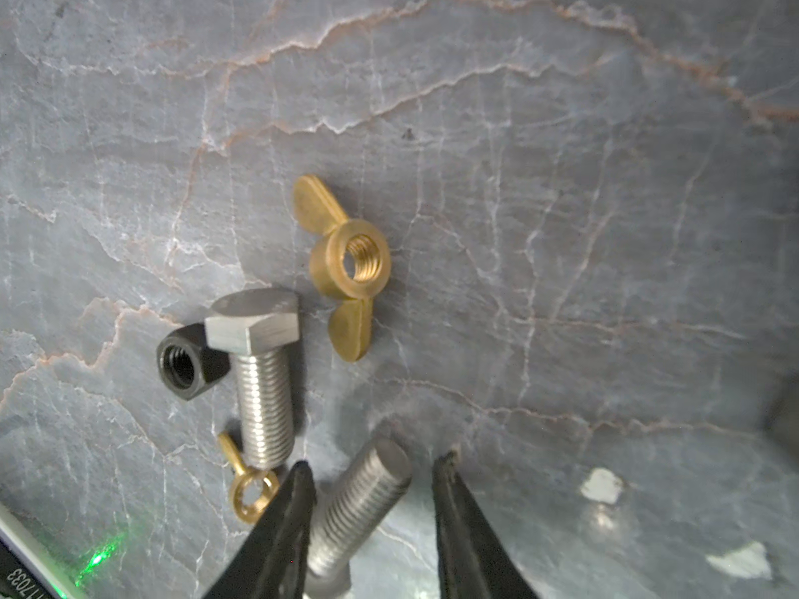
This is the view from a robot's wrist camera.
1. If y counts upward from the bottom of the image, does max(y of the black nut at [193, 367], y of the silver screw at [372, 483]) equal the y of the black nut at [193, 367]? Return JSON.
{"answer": "yes"}
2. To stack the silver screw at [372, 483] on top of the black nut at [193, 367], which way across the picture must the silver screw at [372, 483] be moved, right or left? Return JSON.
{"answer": "left"}
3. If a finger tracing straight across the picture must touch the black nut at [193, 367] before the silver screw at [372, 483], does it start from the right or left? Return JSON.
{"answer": "left"}
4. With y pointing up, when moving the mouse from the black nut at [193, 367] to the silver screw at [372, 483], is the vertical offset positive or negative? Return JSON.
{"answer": "negative"}
